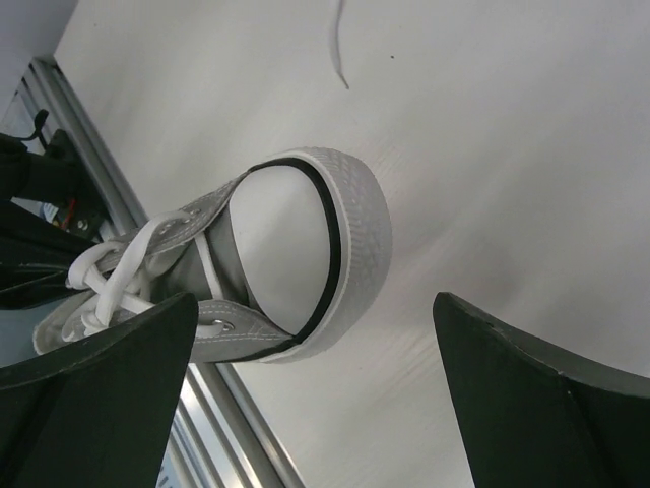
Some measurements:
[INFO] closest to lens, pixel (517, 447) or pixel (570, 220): pixel (517, 447)
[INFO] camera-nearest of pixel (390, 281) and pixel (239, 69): pixel (390, 281)
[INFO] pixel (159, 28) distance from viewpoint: 490 mm
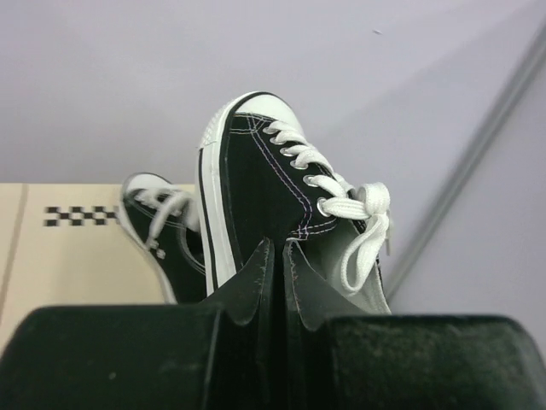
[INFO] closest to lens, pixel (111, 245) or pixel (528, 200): pixel (111, 245)
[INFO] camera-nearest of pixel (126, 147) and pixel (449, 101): pixel (126, 147)
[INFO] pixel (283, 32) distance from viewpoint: 523 mm
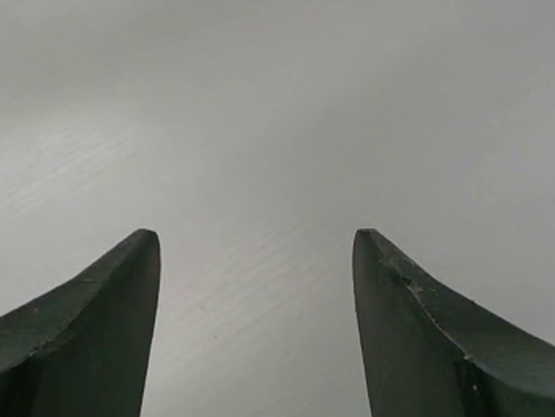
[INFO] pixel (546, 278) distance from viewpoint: 321 mm
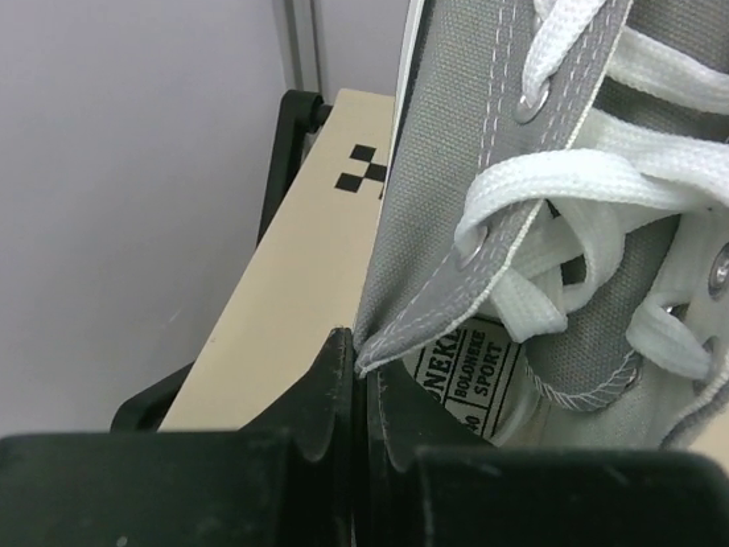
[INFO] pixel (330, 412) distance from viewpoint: 87 mm
